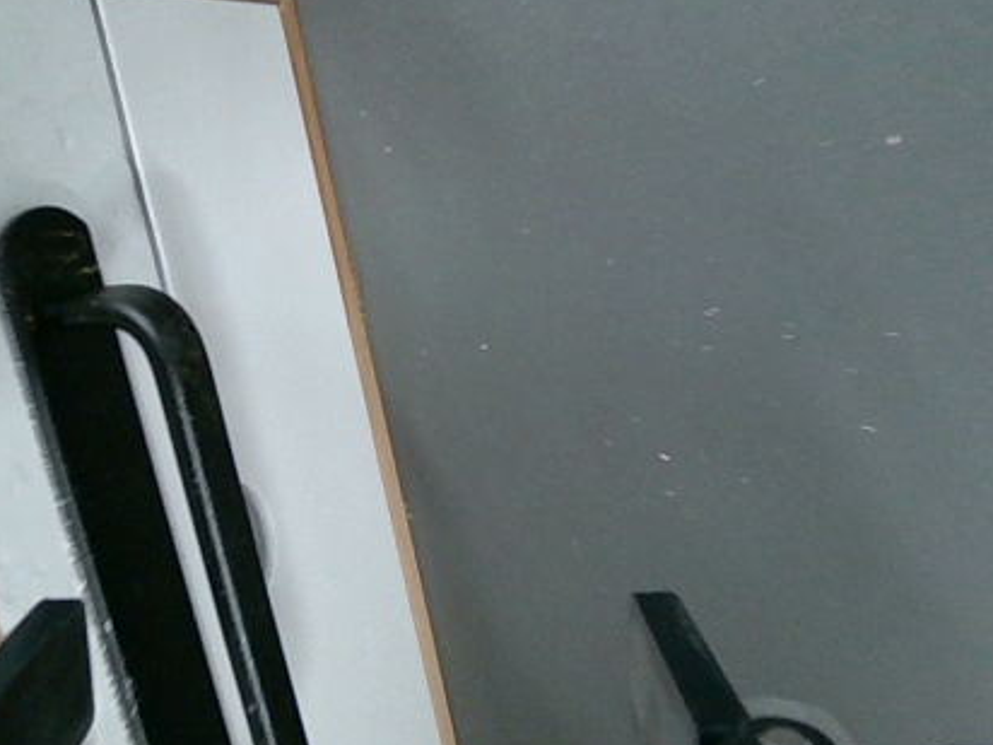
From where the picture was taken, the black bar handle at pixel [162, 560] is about 23.0 centimeters away.
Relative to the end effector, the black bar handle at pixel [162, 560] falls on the left.
